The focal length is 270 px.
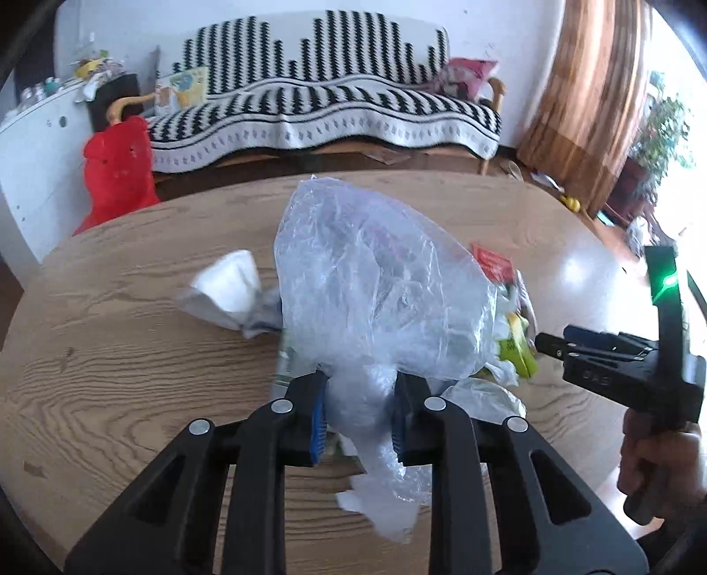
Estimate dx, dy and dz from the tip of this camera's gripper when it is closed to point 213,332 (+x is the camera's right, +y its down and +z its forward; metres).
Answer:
(-0.131, 0.008, 0.095)

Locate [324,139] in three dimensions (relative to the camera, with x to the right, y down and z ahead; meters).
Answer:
(-0.104, -0.516, 0.854)

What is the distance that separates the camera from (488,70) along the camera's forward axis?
0.835 meters

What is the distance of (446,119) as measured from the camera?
0.866 m

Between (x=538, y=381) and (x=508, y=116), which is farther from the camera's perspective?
(x=508, y=116)

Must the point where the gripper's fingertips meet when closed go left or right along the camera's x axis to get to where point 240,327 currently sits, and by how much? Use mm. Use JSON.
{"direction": "left", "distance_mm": 95}

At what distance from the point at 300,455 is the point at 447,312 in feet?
0.275

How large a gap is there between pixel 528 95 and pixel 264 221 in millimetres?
2343

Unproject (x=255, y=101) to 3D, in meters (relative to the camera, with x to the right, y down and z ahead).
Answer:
(-0.356, -0.663, 0.760)

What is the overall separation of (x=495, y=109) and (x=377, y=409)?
135.0 cm

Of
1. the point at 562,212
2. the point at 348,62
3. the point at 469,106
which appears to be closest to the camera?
the point at 562,212

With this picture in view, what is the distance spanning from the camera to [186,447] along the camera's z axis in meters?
0.054

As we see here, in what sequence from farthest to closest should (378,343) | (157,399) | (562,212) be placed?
(562,212)
(157,399)
(378,343)

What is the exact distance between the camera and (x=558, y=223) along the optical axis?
39.8 cm

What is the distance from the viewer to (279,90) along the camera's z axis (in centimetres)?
82.8

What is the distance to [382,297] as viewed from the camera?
108 millimetres

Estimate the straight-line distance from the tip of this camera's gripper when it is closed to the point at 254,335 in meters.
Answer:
0.112

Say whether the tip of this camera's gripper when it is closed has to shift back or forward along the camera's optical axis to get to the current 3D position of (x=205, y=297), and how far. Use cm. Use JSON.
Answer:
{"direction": "forward", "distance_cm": 4.7}

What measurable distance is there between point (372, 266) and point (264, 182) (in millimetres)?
368

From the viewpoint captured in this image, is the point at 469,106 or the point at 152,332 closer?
the point at 152,332

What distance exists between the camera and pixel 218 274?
0.619 ft

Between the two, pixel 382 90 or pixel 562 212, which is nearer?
pixel 562 212

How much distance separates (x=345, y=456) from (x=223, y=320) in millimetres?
140

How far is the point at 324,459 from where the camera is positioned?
165mm

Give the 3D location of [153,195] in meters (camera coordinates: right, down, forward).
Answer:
(-0.692, -0.313, 0.708)

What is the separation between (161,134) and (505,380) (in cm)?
113.8

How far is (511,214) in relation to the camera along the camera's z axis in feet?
1.281
